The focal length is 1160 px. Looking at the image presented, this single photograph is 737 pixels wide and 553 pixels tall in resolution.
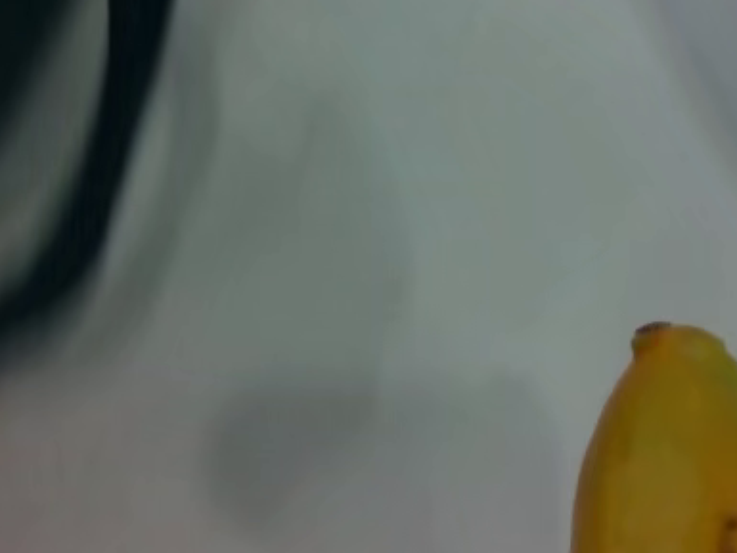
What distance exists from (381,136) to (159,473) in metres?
0.131

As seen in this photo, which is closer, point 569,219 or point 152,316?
point 152,316

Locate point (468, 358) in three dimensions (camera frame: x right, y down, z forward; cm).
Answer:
(3.1, 2.5, 35.9)

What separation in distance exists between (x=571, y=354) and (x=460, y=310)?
4.1 cm

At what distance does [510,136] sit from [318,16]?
0.077 metres

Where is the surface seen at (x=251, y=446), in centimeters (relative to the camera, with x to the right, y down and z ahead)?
(-3.2, 4.7, 32.2)

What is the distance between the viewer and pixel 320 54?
0.376m

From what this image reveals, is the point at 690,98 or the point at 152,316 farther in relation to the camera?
the point at 690,98

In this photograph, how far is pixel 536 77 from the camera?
0.409 m

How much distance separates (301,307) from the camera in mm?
343

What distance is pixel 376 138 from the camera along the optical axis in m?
0.374

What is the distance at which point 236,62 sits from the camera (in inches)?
14.31

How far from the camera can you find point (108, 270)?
32.4cm

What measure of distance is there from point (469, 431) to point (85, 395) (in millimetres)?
113

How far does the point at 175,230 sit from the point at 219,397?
0.165ft

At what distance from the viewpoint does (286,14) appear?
0.376 meters

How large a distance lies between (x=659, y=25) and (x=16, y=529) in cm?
27.3

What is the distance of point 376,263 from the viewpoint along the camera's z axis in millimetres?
358

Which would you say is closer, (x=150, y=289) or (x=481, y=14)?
(x=150, y=289)

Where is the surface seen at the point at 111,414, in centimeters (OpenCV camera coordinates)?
(-6.8, 3.6, 31.1)

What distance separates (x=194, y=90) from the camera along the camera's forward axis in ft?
1.162
